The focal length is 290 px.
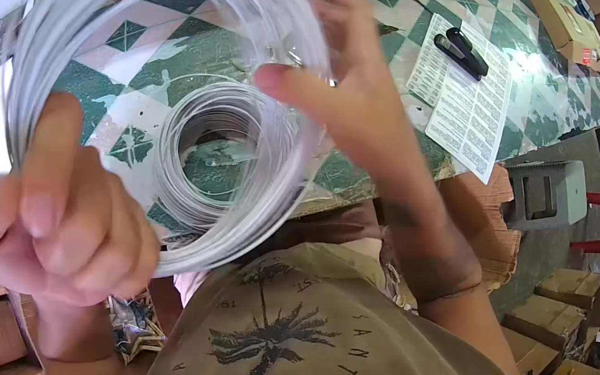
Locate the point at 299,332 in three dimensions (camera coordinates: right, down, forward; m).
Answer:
(0.003, 0.140, 0.252)

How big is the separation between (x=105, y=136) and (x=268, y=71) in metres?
0.372

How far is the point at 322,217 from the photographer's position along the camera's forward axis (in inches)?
22.41

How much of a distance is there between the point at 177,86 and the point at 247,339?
382 millimetres

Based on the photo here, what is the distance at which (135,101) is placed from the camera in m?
0.394

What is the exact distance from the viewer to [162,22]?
1.348 feet

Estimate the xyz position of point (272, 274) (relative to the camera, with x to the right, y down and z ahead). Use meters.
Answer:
(-0.037, 0.121, 0.383)

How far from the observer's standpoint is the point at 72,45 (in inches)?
14.70

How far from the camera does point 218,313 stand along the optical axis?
1.030ft

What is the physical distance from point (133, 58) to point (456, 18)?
2.160 feet

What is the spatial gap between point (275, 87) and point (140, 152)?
1.073ft

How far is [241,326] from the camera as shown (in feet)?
0.933

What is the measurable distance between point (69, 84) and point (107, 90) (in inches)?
3.94

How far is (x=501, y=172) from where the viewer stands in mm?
767

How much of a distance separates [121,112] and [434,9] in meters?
0.643

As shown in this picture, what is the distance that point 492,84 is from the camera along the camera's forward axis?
1.577 ft

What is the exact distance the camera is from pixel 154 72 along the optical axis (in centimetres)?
40.5

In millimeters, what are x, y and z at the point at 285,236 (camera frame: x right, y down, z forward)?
(-29, 97, 566)
